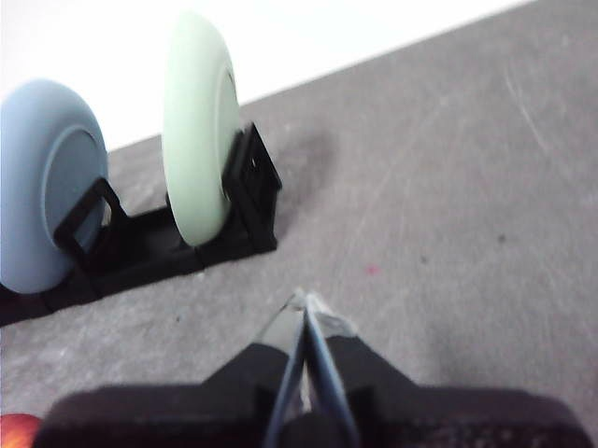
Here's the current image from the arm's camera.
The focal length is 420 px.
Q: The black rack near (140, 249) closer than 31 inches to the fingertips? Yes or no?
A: Yes.
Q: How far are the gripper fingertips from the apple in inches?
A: 7.3 inches.
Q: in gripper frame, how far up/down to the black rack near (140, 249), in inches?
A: 4.5 inches down.
